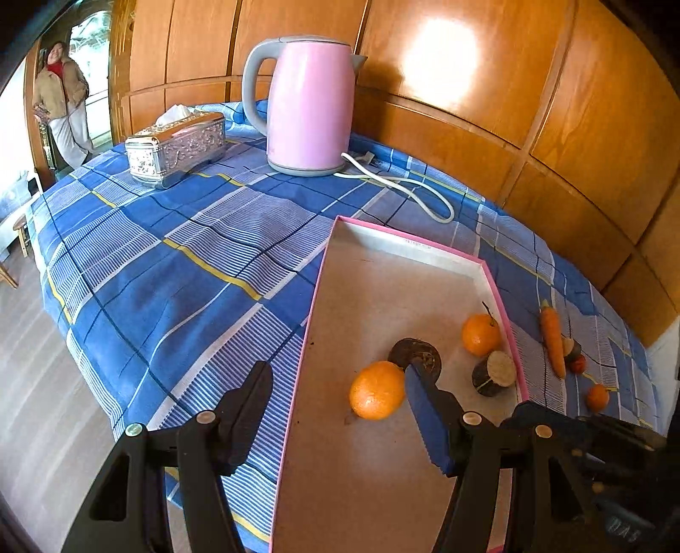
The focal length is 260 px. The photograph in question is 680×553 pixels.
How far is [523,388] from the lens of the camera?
17.5 cm

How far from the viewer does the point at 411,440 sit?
0.161 meters

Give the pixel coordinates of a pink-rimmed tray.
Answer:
[323,298]

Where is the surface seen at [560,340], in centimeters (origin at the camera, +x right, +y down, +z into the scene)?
(28.7, 5.7, 24.2)

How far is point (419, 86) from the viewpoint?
0.377 metres

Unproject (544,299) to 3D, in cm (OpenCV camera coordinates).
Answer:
(33.3, 0.5, 32.5)

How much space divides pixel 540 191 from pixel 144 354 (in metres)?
0.675

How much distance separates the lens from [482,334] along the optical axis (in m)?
0.205

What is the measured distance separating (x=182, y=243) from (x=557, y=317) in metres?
0.486

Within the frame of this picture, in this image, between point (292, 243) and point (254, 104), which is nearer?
point (292, 243)

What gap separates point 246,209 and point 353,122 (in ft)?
1.167

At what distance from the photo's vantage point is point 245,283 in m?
0.226

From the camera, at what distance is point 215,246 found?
0.843 feet

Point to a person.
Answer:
(64, 115)

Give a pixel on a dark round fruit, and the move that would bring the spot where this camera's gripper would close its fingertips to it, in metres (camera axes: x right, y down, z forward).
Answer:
(415,351), offset (0.058, 0.006, 0.053)

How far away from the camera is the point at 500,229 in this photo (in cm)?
41.9

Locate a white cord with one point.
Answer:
[404, 187]

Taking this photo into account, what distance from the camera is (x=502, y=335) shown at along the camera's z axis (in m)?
0.218

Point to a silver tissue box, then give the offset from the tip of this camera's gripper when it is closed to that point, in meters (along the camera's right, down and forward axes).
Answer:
(177,147), offset (-0.260, -0.276, 0.182)

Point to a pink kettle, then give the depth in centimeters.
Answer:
(308,106), 31.7 centimeters

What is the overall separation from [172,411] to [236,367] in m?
0.060

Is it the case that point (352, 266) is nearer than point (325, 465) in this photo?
No
